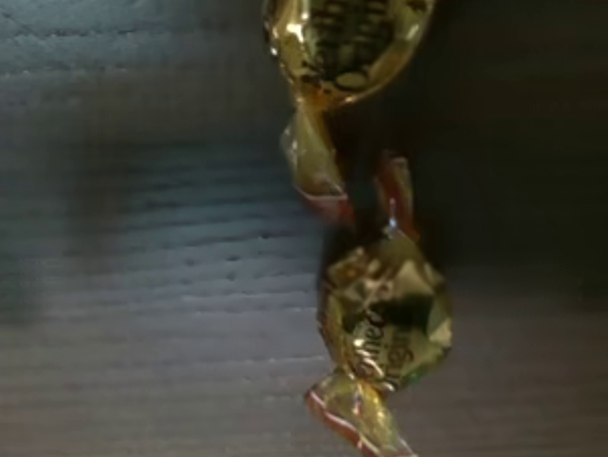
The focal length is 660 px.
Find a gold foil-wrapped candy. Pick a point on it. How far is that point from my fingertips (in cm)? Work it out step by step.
Where the fingertips would meet: at (317, 430), depth ≈ 9.9 cm
Gold foil-wrapped candy: at (384, 308), depth ≈ 10.4 cm
Ahead = object depth − fingertip depth = 10.4 − 9.9 = 0.5 cm
Right of the fingertips ≈ 1.1 cm
Down from the fingertips ≈ -1.8 cm
Straight-line distance = √(ahead² + right² + down²) = √(0.5² + 1.1² + (-1.8)²) = 2.2 cm
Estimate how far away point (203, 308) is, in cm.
12.0
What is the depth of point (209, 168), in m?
0.107
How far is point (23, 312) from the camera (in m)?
0.119
